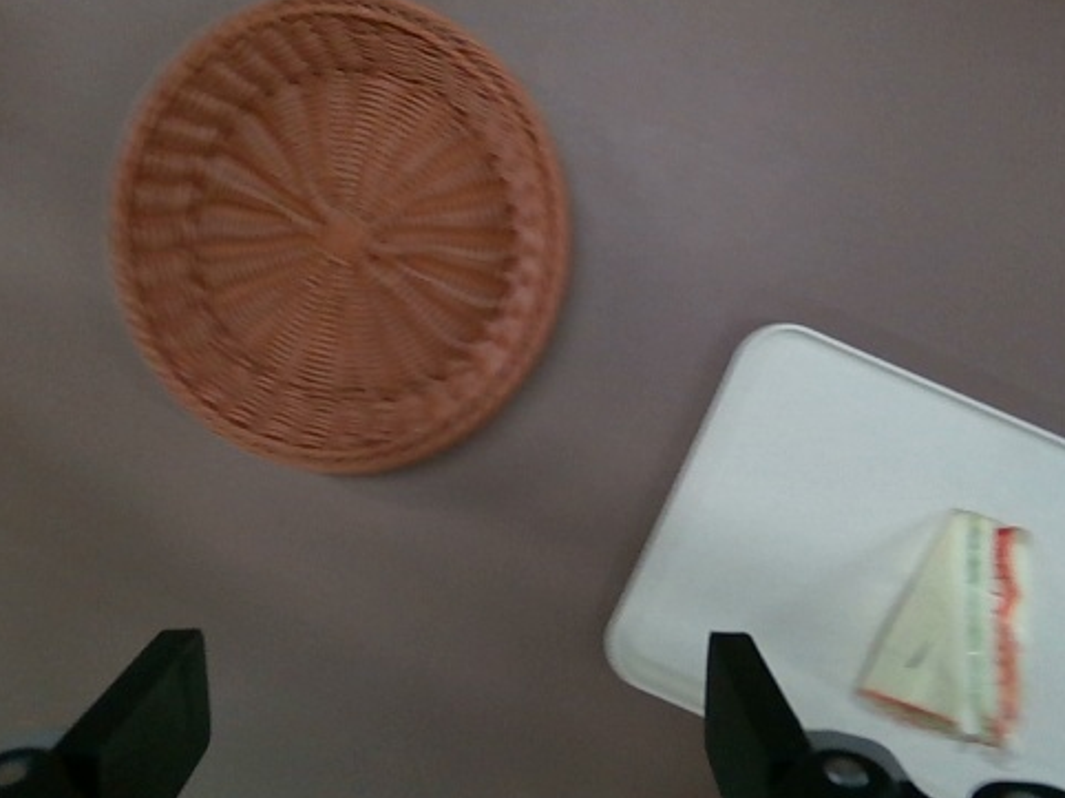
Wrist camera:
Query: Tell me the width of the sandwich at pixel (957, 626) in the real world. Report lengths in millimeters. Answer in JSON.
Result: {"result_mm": 85}
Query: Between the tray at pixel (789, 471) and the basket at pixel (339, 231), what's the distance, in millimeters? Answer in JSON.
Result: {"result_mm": 336}
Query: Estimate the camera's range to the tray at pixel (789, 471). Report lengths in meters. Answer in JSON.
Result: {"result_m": 0.563}
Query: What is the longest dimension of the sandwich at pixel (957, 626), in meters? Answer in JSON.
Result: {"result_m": 0.139}
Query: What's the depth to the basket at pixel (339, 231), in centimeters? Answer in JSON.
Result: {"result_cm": 56.5}
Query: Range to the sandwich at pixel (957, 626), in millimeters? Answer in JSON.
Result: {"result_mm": 560}
